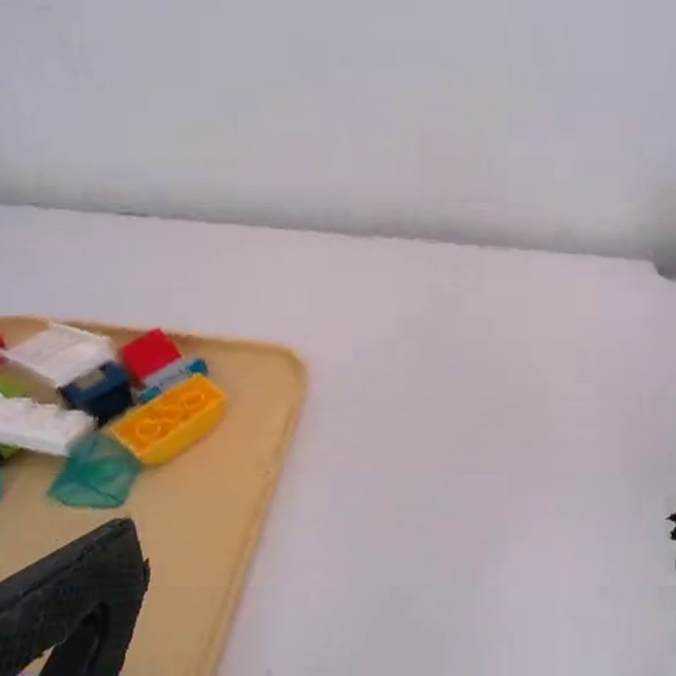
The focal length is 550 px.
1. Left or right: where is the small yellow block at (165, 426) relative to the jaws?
left
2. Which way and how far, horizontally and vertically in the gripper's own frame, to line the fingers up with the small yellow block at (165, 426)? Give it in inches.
left: 6.0in; down: 4.9in
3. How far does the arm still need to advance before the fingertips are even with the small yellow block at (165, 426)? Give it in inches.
about 8.5in
